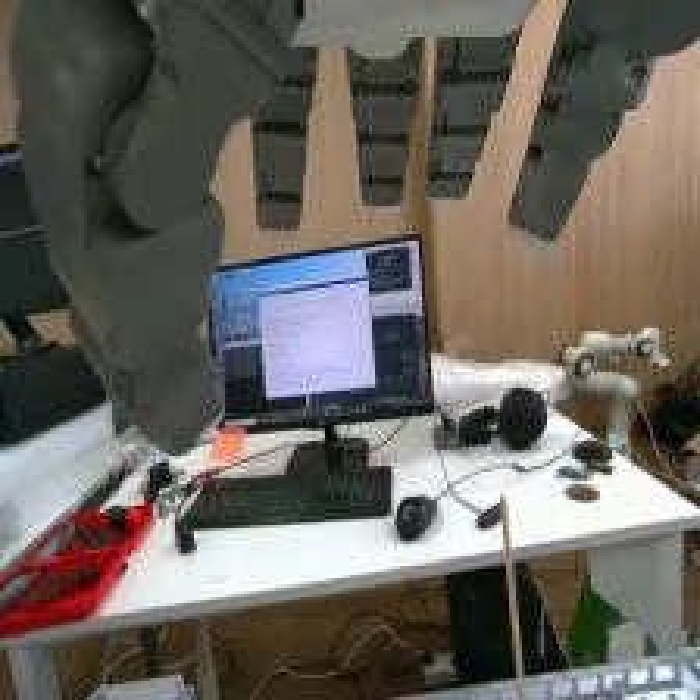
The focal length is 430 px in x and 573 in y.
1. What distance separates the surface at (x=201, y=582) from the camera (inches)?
About 28.5 in from the camera.
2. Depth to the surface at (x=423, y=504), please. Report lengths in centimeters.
78.3 cm.
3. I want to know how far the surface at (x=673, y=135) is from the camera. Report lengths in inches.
104.6 in from the camera.
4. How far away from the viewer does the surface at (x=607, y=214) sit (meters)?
Its depth is about 2.689 m.
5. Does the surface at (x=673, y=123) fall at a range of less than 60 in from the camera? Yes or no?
No
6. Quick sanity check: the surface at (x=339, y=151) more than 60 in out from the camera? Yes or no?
Yes
